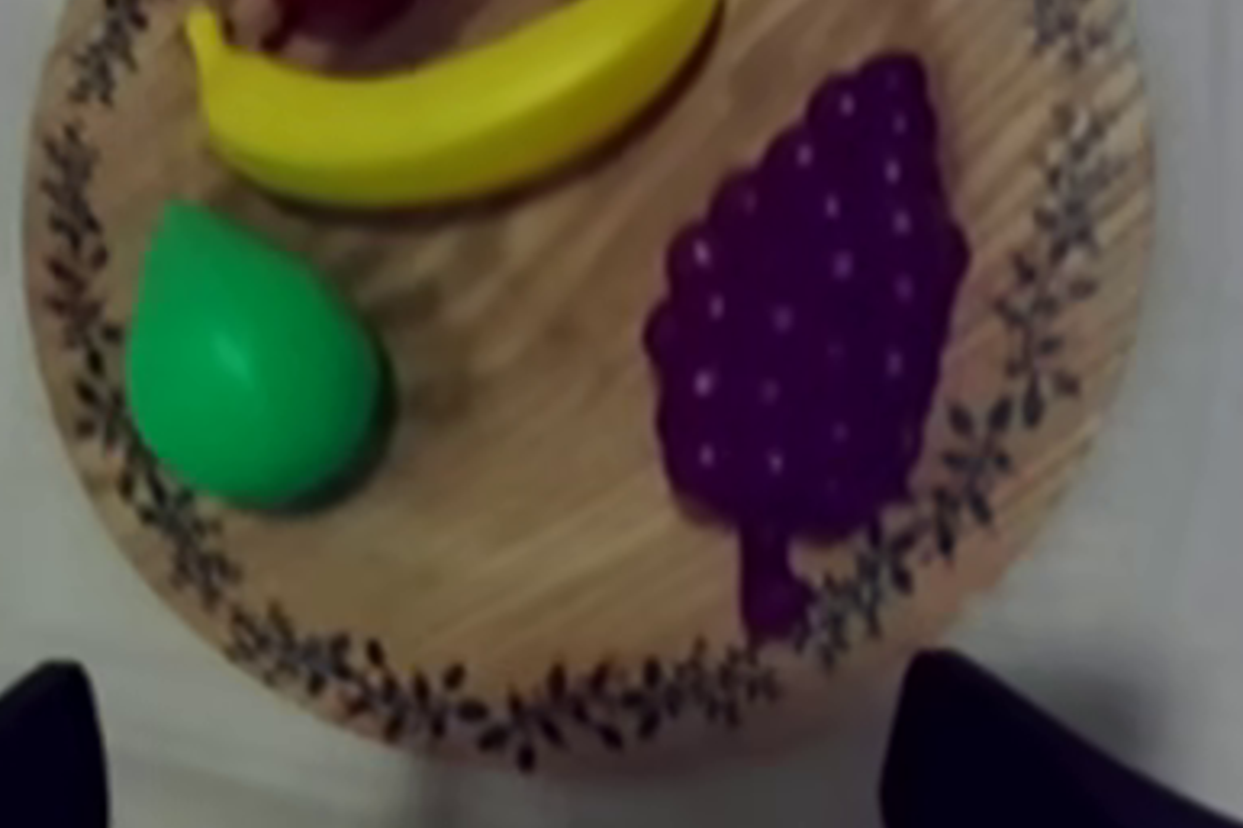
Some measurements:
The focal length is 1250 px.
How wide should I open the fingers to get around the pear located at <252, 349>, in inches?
Around 2.6 inches across.

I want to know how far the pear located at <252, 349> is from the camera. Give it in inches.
11.8 inches from the camera.

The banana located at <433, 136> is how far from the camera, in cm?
Close to 30.1 centimeters.

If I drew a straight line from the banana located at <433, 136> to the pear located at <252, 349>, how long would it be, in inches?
Roughly 2.7 inches.

